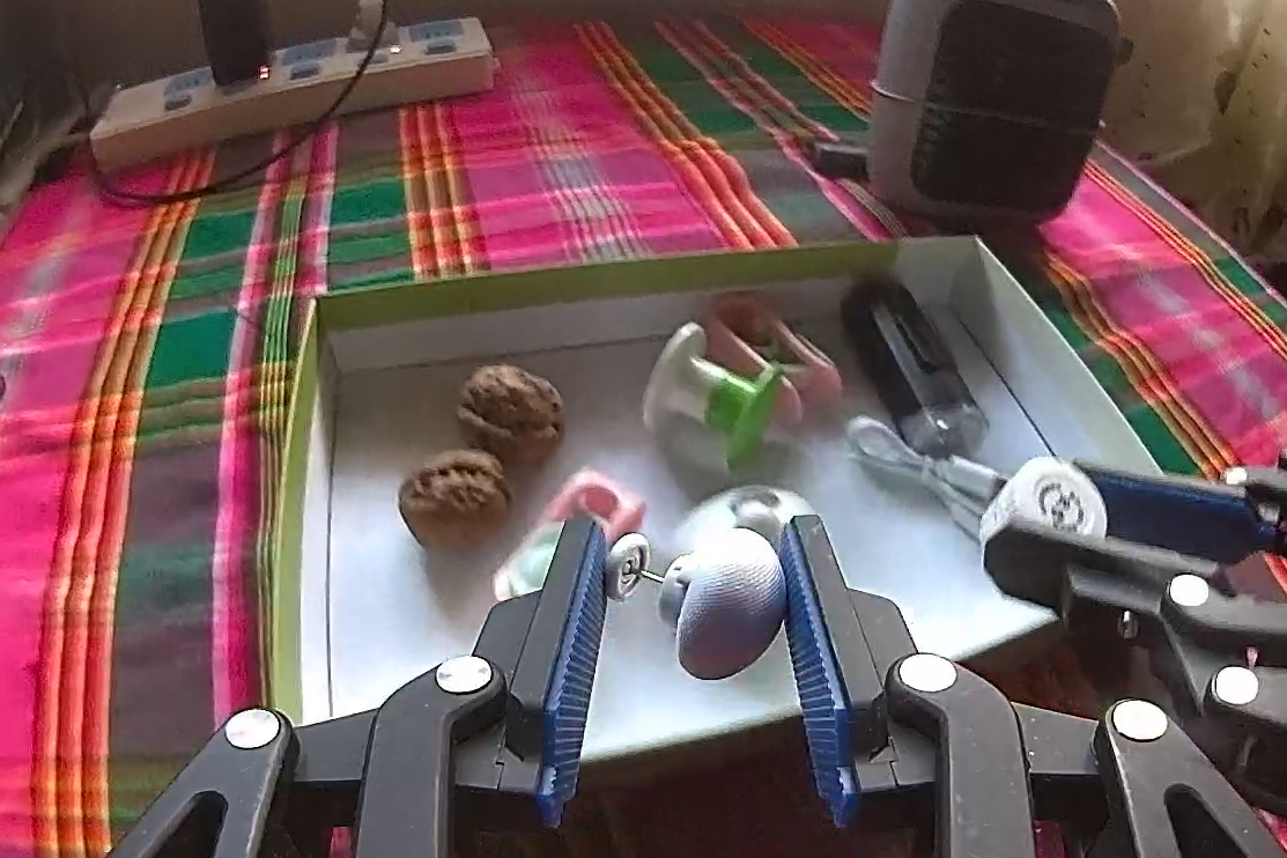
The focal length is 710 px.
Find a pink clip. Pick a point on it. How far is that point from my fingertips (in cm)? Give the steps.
Where the fingertips would meet: at (689, 541), depth: about 13.1 cm
Pink clip: at (746, 334), depth: about 23.6 cm
Forward = object depth - fingertip depth = 23.6 - 13.1 = 10.5 cm
Right of the fingertips: about 1.9 cm
Down from the fingertips: about -4.2 cm
Straight-line distance = sqrt(forward^2 + right^2 + down^2) = sqrt(10.5^2 + 1.9^2 + (-4.2)^2) = 11.5 cm
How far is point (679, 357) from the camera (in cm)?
20.1
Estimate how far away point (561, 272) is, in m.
0.217
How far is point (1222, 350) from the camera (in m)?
0.292
